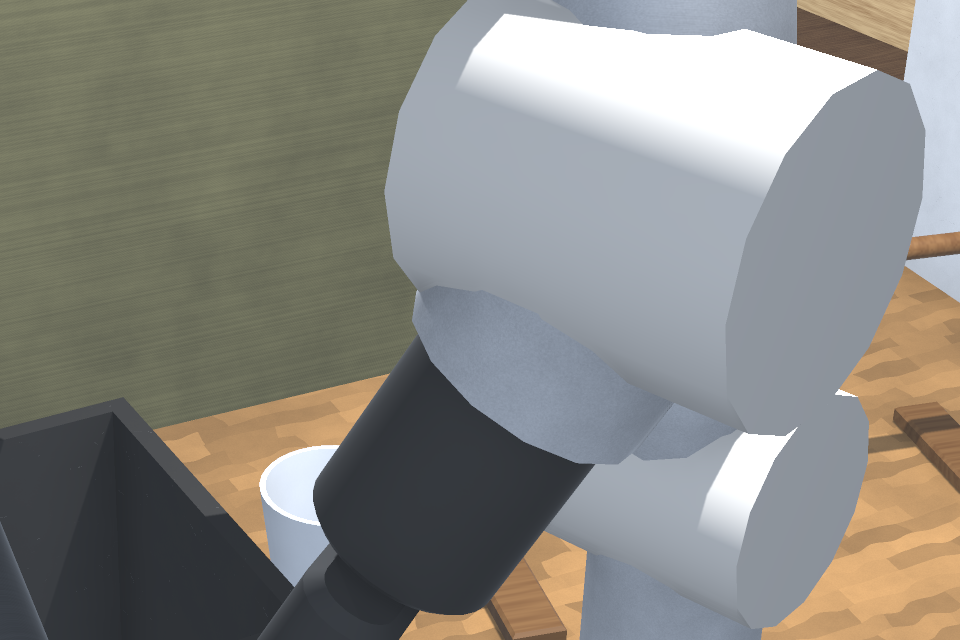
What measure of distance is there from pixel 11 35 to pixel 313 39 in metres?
0.220

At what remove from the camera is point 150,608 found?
3.410 ft

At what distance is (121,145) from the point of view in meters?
1.526

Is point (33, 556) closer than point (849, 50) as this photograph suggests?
Yes

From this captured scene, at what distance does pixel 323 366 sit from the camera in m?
1.699

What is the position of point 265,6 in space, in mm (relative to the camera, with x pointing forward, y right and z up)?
(1533, -148, 216)

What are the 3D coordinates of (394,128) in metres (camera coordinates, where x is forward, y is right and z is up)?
(1.632, -0.063, 0.140)

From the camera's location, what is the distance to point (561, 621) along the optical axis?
45.85 inches

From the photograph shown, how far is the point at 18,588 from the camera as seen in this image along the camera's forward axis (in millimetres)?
935

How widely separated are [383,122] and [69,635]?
0.643 m

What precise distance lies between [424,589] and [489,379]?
8.0 cm

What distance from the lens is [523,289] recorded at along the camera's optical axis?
0.623 m

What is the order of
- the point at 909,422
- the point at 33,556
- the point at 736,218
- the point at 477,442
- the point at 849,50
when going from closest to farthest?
the point at 736,218 < the point at 477,442 < the point at 33,556 < the point at 909,422 < the point at 849,50

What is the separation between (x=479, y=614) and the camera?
118.4 centimetres

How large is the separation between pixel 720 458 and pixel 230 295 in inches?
30.64

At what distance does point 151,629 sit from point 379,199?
0.658m

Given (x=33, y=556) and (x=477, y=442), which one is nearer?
(x=477, y=442)

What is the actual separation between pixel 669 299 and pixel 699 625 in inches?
15.75

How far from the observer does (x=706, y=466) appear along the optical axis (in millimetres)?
906

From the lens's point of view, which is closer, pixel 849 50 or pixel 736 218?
pixel 736 218

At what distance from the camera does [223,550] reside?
943mm

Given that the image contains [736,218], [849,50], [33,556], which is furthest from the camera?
[849,50]

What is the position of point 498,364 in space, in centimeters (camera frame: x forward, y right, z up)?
(63.4, 0.5, -1.3)
